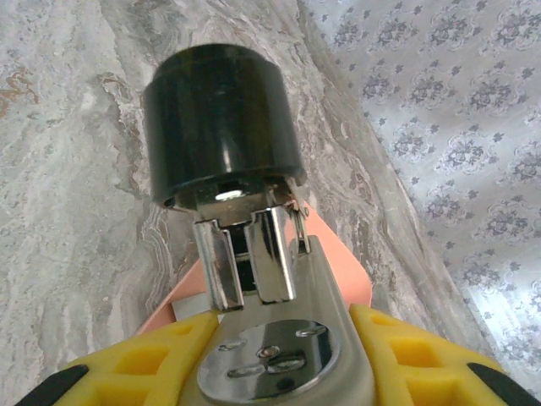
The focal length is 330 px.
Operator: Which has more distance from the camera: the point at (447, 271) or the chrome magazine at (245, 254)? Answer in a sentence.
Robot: Of the chrome magazine at (245, 254) and the point at (447, 271), the one sitting further away is the point at (447, 271).
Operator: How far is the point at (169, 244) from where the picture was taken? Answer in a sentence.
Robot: The estimated depth of the point at (169, 244) from the camera is 22.3 centimetres.
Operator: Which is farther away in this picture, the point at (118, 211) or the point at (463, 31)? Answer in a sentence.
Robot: Ranking the point at (118, 211) and the point at (463, 31) by depth, the farther comes out as the point at (463, 31).
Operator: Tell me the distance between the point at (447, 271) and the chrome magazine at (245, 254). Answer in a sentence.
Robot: The chrome magazine at (245, 254) lies at a distance from the point at (447, 271) of about 52.4 centimetres.
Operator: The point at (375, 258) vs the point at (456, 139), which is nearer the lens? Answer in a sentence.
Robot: From the camera's viewpoint, the closer of the point at (375, 258) and the point at (456, 139) is the point at (375, 258).
